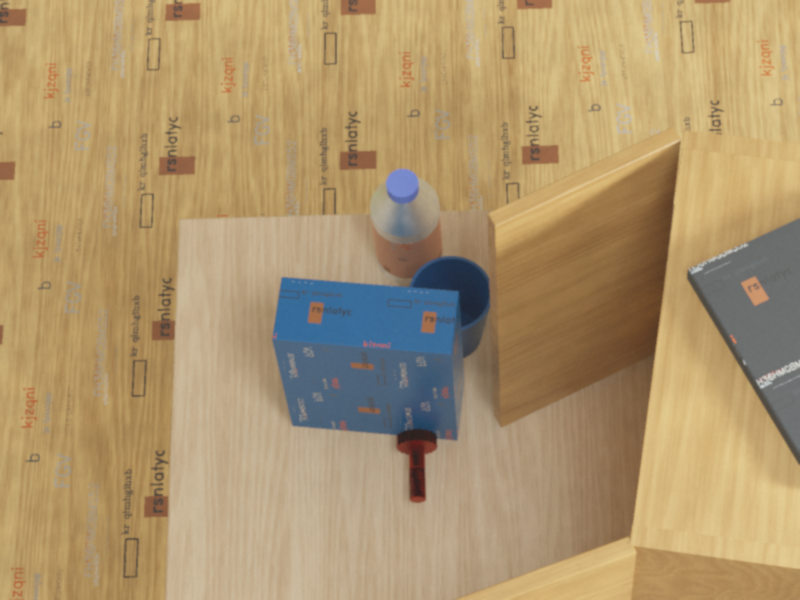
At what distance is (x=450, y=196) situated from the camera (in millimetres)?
3163

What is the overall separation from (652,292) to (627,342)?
88mm

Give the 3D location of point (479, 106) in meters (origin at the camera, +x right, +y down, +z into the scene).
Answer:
(0.108, -0.264, 3.221)

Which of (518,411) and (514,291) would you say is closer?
(514,291)

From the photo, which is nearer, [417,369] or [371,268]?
[417,369]

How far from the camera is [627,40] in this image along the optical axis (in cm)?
325.5

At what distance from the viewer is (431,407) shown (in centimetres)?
217.5

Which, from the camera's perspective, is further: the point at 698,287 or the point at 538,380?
the point at 538,380

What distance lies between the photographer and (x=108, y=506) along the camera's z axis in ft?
9.824

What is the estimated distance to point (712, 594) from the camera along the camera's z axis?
5.958 ft

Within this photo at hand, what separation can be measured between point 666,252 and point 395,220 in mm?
278

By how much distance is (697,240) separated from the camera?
185.6 cm

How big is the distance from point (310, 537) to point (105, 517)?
0.835 metres

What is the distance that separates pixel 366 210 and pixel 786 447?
144.2 centimetres

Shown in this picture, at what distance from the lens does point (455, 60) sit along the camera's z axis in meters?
3.255

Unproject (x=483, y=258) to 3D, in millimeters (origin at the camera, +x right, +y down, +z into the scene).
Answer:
(82, -41, 2324)

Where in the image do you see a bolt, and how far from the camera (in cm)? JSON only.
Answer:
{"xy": [416, 452], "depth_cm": 220.9}

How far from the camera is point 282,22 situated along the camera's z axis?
3296mm
